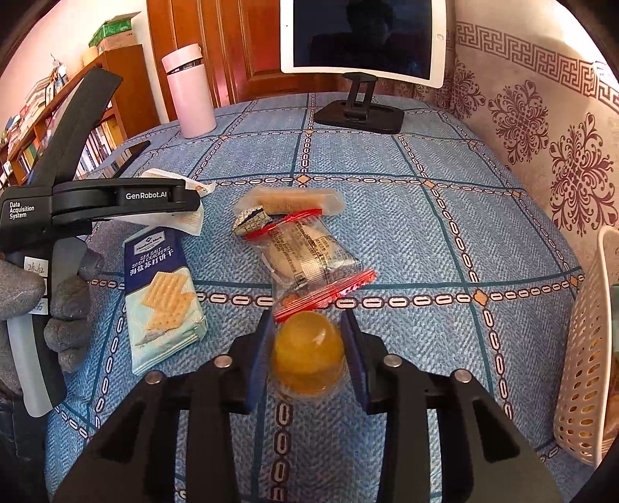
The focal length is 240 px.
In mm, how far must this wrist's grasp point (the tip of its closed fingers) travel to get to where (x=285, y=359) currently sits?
37

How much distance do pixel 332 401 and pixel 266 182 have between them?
19.3 cm

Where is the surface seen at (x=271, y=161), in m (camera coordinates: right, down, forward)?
(-0.041, -0.105, 0.249)

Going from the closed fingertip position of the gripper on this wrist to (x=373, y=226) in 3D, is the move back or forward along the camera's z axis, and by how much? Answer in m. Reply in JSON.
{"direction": "forward", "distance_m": 0.044}

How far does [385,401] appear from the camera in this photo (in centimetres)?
6.2

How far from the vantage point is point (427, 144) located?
272mm

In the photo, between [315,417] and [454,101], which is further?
[454,101]

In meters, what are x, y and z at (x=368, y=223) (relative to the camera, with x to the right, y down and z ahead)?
(0.046, -0.024, 0.176)

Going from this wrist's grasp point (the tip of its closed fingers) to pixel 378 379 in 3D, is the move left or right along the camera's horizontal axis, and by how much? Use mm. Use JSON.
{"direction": "right", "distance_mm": 23}

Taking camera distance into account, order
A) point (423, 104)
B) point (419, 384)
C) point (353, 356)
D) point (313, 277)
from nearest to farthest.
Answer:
point (419, 384), point (353, 356), point (313, 277), point (423, 104)

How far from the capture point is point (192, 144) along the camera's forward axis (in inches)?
12.19

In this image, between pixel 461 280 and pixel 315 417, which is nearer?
pixel 315 417

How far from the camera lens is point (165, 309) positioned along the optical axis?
0.396ft

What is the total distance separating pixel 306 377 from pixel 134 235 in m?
0.18

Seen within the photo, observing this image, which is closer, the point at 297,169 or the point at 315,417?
the point at 315,417

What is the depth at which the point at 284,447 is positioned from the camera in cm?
8.6

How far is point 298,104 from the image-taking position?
39.6 cm

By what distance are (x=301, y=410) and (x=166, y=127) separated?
0.58 meters

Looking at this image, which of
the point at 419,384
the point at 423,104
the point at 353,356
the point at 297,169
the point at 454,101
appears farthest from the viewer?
the point at 423,104

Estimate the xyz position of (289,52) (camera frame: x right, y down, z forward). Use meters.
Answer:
(-0.027, -0.299, 0.254)

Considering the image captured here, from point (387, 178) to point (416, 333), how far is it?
156mm

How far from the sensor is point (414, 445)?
0.04 m

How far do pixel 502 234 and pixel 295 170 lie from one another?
212mm

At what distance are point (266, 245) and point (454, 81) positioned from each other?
460mm

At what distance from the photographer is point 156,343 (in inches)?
4.24

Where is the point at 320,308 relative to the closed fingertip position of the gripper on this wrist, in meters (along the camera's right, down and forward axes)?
(0.006, -0.006, 0.005)

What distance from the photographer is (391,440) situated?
0.143 feet
